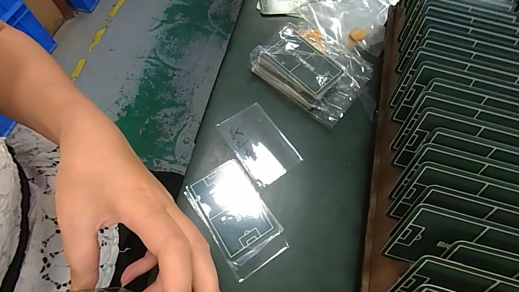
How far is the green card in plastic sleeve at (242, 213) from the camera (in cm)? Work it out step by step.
Edges: (210, 171), (266, 263)
Actual size ≈ 10.6 cm
Apparent size = √((266 - 210)² + (263 - 171)²) = 108 px
Focal length ≈ 250 px
Distance from the camera = focal length · actual size / apparent size = 250 · 10.6 / 108 = 24.5 cm
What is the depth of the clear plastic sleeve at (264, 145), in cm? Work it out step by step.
Edges: (236, 113), (282, 176)
Actual size ≈ 8.6 cm
Apparent size = √((282 - 236)² + (176 - 113)²) = 78 px
Distance from the camera = focal length · actual size / apparent size = 250 · 8.6 / 78 = 27.6 cm
